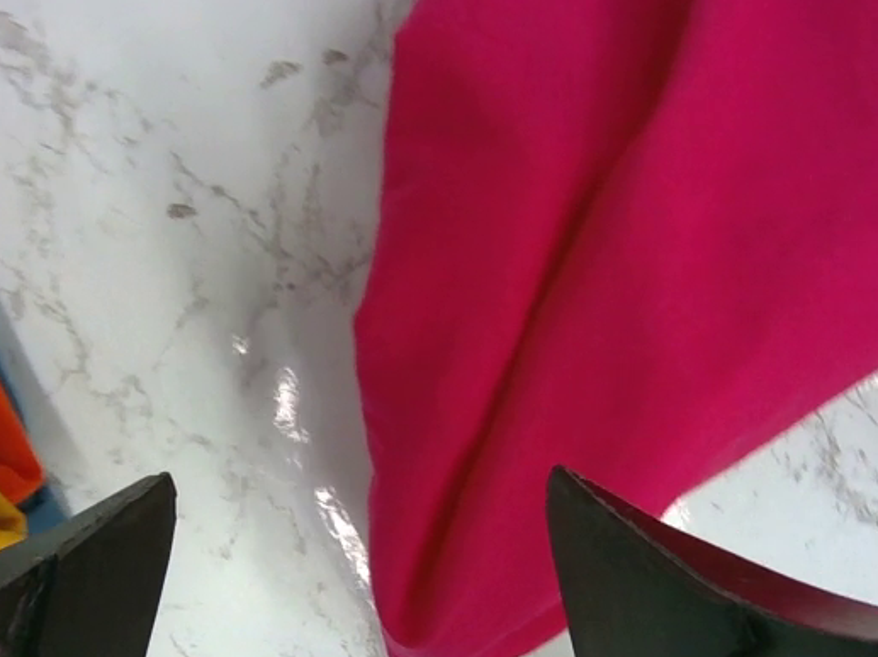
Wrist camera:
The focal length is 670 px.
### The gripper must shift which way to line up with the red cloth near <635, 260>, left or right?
right

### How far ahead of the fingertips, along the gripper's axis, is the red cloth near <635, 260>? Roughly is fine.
6 cm

